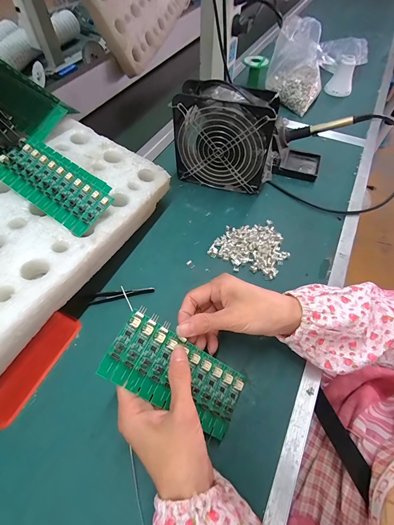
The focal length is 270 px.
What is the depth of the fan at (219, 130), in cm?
43.6
